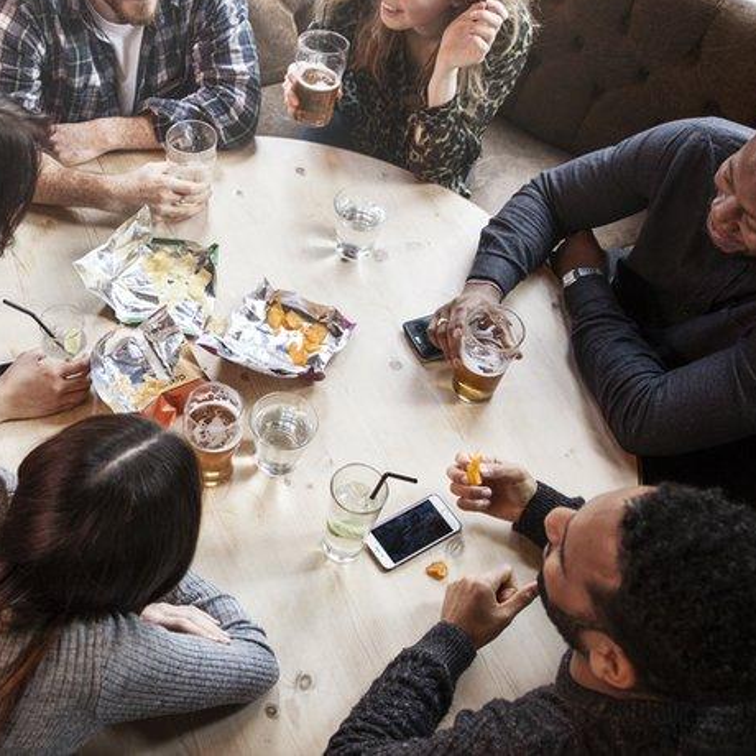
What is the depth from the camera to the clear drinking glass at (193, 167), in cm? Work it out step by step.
Opposite edges: (210, 124), (198, 203)
True size parallel to the image plane ≈ 19.0 cm
Size in pixels = √((210 − 198)² + (203 − 124)²) = 80 px
Focal length ≈ 860 px
Distance = focal length × true size ÷ size in pixels = 860 × 19.0 ÷ 80 = 204.2 cm
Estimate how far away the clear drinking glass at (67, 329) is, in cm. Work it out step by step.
Opposite edges: (65, 306), (65, 357)
True size parallel to the image plane ≈ 10.1 cm
Size in pixels = 357 − 306 = 51 px
Distance = focal length × true size ÷ size in pixels = 860 × 10.1 ÷ 51 = 170.3 cm
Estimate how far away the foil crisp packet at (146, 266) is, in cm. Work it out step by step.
Opposite edges: (73, 266), (218, 266)
True size parallel to the image plane ≈ 30.3 cm
Size in pixels = 218 − 73 = 145 px
Distance = focal length × true size ÷ size in pixels = 860 × 30.3 ÷ 145 = 179.7 cm
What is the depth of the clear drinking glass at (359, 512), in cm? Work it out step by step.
Opposite edges: (359, 462), (347, 562)
True size parallel to the image plane ≈ 16.7 cm
Size in pixels = √((359 − 347)² + (562 − 462)²) = 101 px
Distance = focal length × true size ÷ size in pixels = 860 × 16.7 ÷ 101 = 142.2 cm
